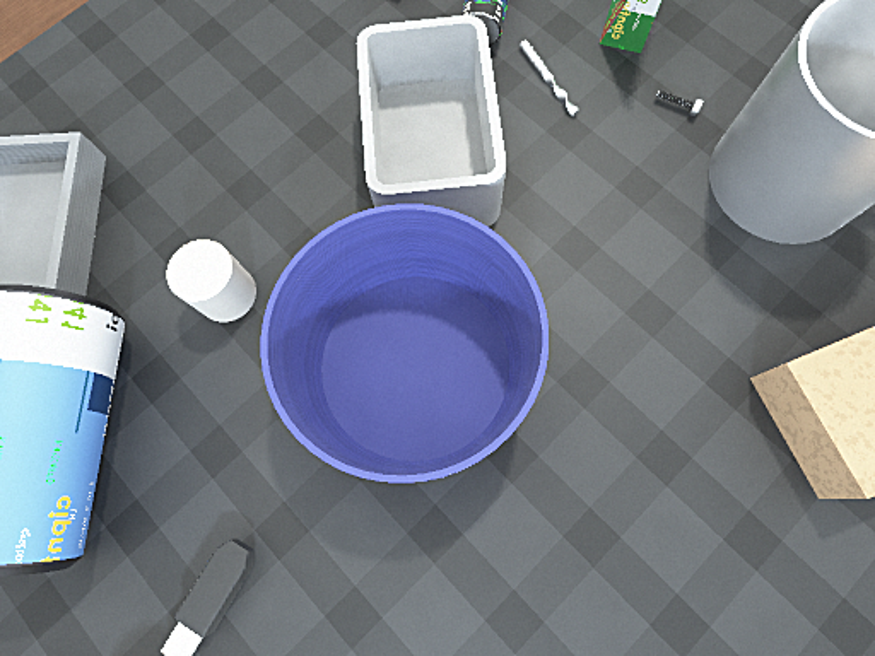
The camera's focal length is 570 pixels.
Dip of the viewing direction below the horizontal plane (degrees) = 73
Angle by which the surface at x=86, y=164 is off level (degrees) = 90
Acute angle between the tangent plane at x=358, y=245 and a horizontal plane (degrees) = 84
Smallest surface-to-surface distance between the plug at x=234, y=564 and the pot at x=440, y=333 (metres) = 0.063
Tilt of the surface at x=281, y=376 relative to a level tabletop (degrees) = 86
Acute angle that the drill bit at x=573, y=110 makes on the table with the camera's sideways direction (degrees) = 61
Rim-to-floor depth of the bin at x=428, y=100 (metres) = 0.042
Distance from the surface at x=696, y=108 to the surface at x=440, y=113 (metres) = 0.148
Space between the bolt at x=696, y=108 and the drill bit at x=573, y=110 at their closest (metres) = 0.046
